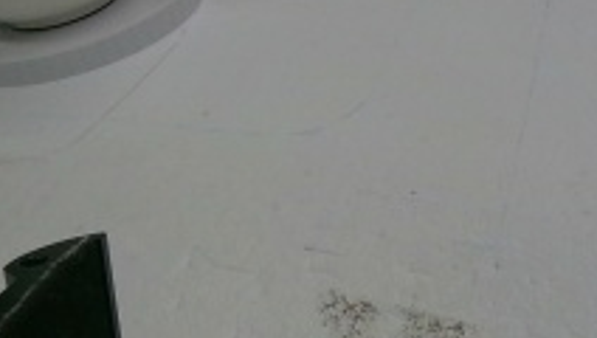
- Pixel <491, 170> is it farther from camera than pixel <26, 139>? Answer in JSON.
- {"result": false}
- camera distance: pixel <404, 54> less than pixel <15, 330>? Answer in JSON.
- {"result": false}
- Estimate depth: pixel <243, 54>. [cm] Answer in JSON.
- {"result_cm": 34.4}
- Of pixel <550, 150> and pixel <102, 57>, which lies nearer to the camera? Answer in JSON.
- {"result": "pixel <550, 150>"}
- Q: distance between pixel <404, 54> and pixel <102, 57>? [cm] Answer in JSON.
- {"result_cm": 17.2}
